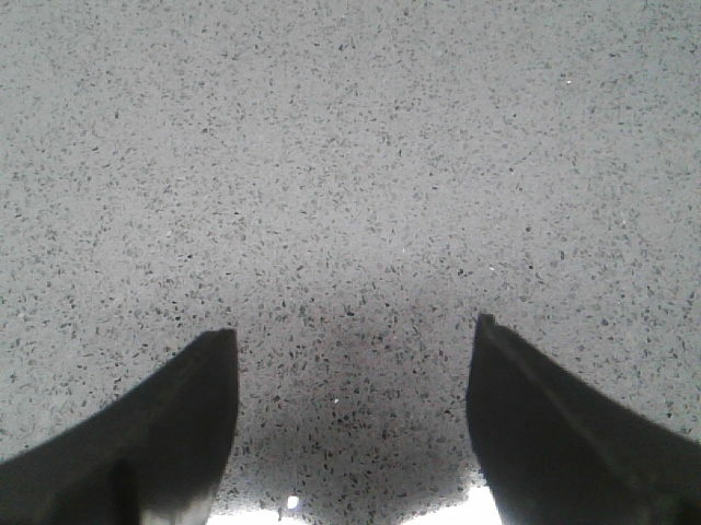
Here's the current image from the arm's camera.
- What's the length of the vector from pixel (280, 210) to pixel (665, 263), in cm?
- 18.7 cm
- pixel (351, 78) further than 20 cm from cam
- Yes
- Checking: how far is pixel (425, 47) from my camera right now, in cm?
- 30.3 cm
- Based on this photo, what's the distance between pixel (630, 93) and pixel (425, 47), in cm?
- 11.3 cm
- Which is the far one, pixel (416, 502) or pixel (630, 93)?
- Pixel (630, 93)
